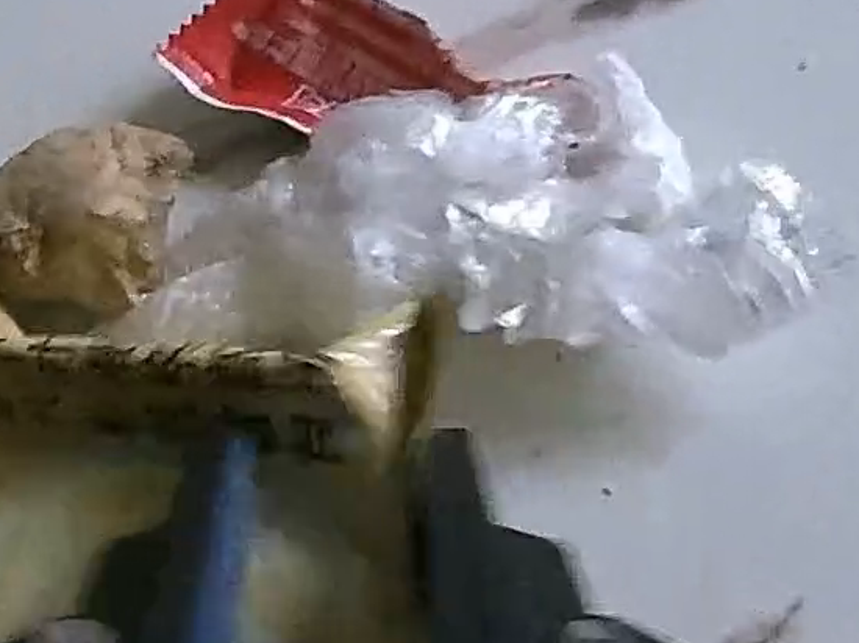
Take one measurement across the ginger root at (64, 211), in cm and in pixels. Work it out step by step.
Actual size ≈ 2.8 cm
Edges: (37, 307), (88, 129)
Size in pixels = √((88 − 37)² + (307 − 129)²) = 185 px
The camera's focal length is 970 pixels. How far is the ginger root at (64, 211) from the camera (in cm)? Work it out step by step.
Distance from the camera = focal length × actual size / size in pixels = 970 × 2.8 / 185 = 14.7 cm
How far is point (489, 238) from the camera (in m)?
0.125
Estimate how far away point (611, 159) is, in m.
0.131
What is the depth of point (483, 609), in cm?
8.3
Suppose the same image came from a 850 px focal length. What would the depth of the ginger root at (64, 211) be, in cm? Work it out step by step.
Distance from the camera = focal length × actual size / size in pixels = 850 × 2.8 / 185 = 12.9 cm
